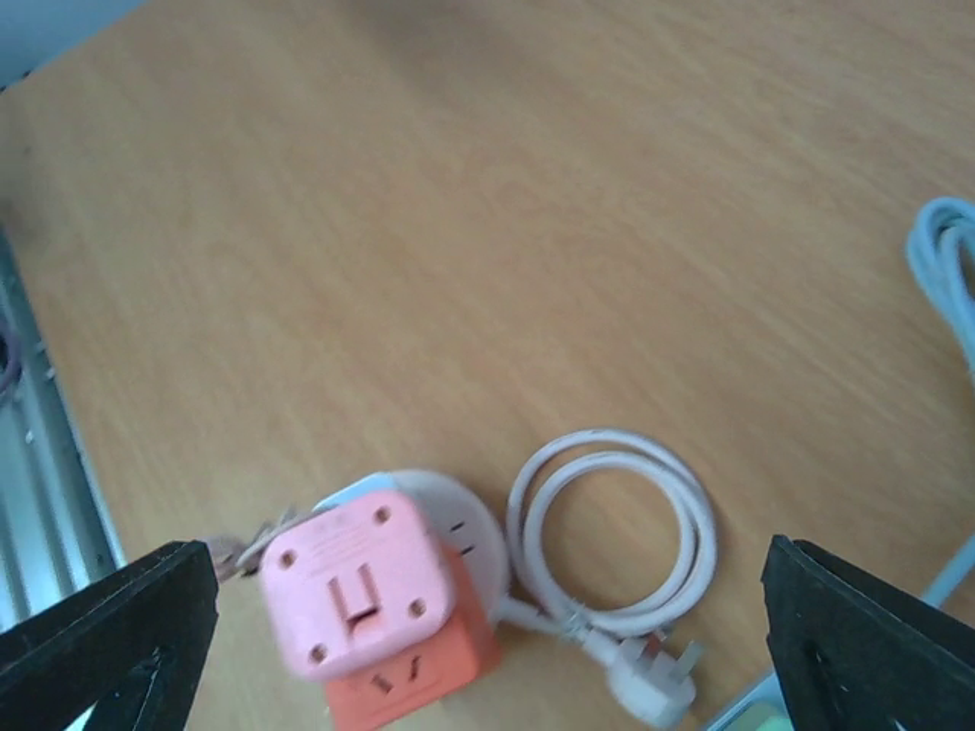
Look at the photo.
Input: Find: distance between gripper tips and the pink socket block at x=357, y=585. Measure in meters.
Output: around 0.141 meters
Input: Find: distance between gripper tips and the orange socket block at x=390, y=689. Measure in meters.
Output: around 0.158 meters
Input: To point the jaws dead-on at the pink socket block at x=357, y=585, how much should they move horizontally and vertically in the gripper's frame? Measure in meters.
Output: left: 0.048 meters / down: 0.098 meters
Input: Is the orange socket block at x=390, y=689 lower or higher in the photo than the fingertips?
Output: lower
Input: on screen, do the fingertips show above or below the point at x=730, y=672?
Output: above
